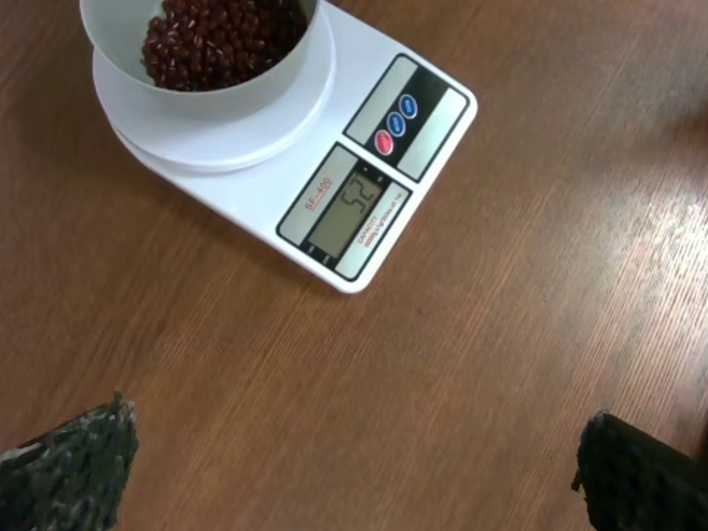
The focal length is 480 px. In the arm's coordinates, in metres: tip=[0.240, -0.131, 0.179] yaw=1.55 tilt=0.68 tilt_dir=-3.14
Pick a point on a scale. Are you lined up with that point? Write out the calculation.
Scale: pixel (313, 170)
Spot straight below the gripper: (367, 395)
Offset right in the picture ≈ -0.034 m
Offset up in the picture ≈ 0.130 m
Picture right, in the arm's axes = (cos(yaw), sin(yaw)) = (cos(1.55), sin(1.55)) = (0.021, 1.000)
Picture up, in the arm's axes = (-sin(yaw), cos(yaw)) = (-1.000, 0.021)
Move = offset right × picture right + offset up × picture up = -0.034 × (0.021, 1.000) + 0.130 × (-1.000, 0.021) = (-0.131, -0.031) m
Goal = tip + move = (0.240, -0.131) + (-0.131, -0.031) = (0.109, -0.162) m
Length of the move = √((-0.131)² + (-0.031)²) = 0.135 m
Lined up (within 0.02 m)? 0.135 ≥ 0.02, so no
